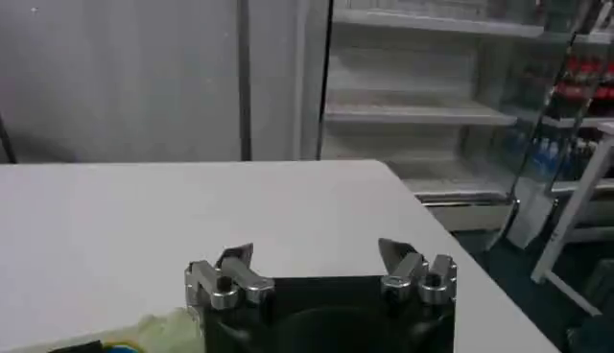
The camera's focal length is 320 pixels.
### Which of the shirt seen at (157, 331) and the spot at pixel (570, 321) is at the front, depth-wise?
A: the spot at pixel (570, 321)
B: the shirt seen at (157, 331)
B

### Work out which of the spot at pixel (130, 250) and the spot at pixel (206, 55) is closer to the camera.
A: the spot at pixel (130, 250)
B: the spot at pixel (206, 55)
A

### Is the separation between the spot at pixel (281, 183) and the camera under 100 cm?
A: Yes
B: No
A

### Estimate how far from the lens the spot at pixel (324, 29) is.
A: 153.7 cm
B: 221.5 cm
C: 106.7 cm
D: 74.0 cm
C

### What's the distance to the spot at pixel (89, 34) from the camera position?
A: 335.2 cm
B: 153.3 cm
B

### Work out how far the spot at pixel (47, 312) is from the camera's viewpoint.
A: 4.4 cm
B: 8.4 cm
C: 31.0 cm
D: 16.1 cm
C

